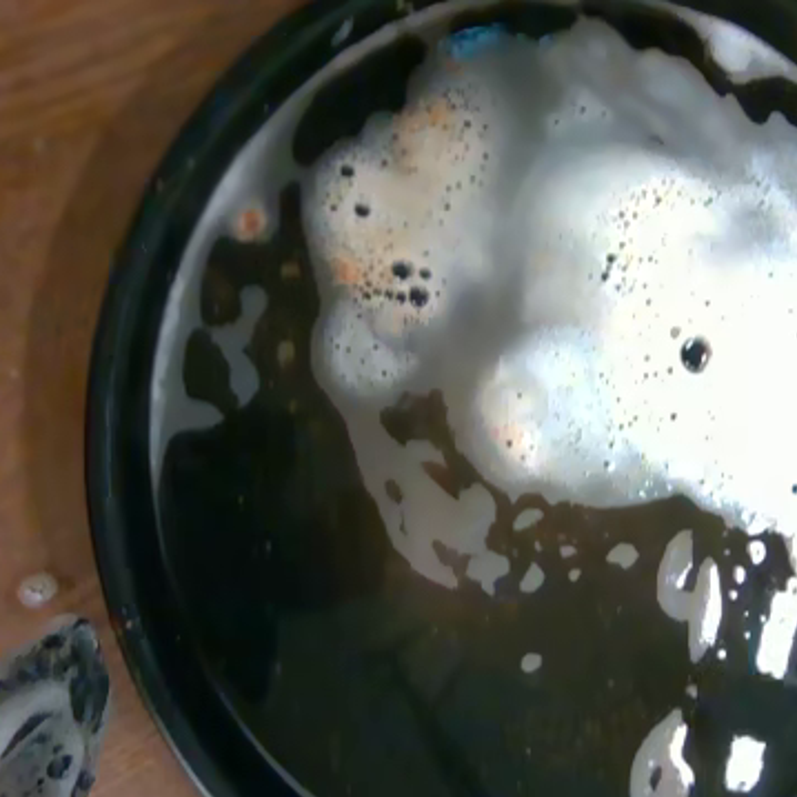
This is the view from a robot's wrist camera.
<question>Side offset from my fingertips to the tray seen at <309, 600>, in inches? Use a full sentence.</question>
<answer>For the fingers to line up with the tray seen at <309, 600>, the hand should shift 2.0 inches left.</answer>
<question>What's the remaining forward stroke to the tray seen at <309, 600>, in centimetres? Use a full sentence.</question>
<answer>Looking down the gripper's axis, the fingertips are behind the tray seen at <309, 600> by 11.0 centimetres.</answer>
